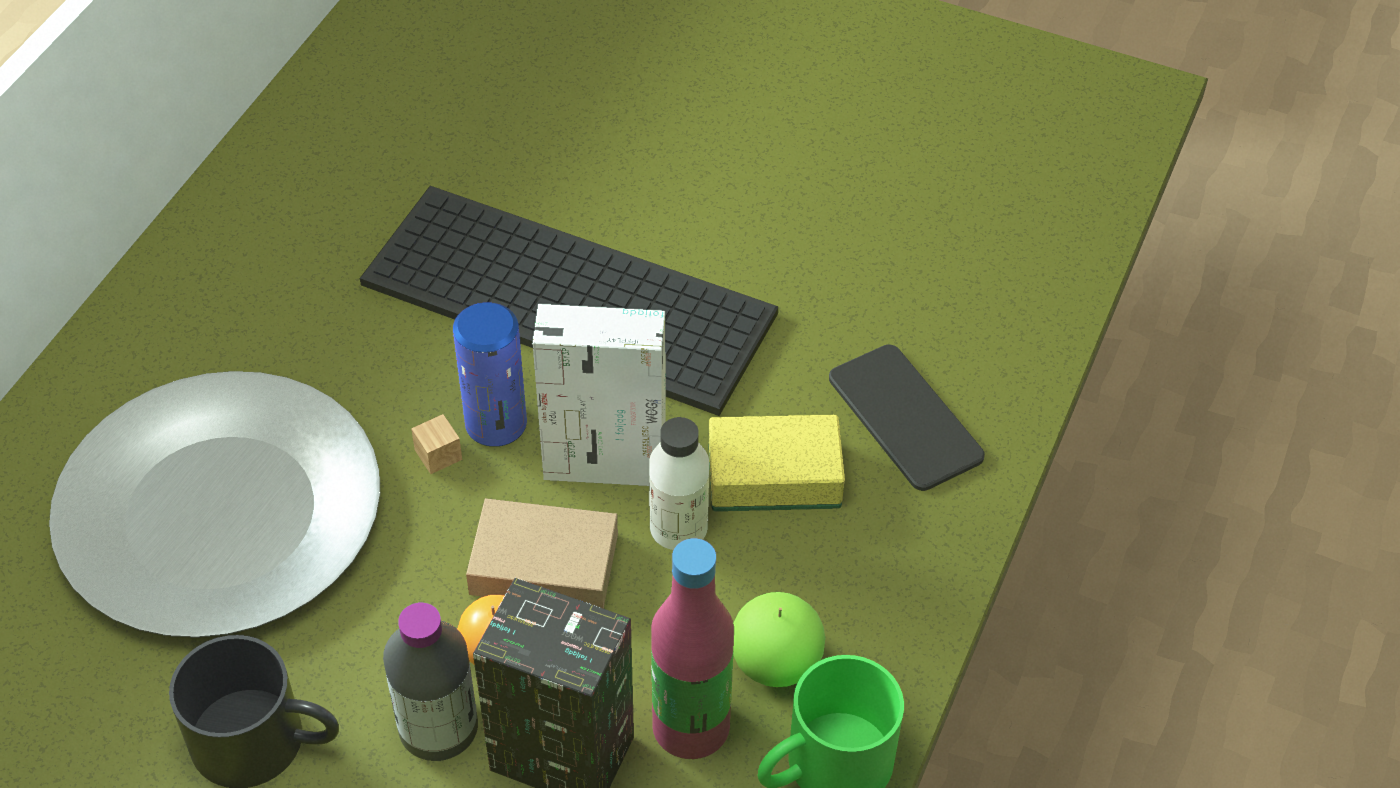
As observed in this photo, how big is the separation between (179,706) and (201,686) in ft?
0.120

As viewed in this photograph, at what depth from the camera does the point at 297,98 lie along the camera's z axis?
1991 mm

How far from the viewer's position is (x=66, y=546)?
1.630 meters

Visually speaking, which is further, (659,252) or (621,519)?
(659,252)

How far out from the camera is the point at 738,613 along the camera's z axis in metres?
1.566

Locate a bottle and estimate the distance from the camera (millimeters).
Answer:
(692, 658), 1428 millimeters

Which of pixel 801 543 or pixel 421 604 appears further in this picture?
pixel 801 543

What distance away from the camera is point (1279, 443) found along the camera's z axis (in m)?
2.522

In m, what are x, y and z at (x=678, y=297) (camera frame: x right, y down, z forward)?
(-0.019, -0.087, 1.815)

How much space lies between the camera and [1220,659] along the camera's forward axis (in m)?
2.324

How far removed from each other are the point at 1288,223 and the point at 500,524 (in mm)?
1523

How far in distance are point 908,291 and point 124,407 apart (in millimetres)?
700

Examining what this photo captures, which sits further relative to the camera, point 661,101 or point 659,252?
point 661,101

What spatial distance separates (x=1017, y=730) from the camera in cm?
226.2

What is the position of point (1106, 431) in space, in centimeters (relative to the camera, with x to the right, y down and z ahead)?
(51.1, 4.7, 253.0)

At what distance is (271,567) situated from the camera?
5.377 feet

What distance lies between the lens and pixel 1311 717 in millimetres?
2277

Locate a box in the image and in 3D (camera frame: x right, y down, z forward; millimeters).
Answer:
[599, 392], at (-80, -1, 1605)

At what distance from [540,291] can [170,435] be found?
0.347m
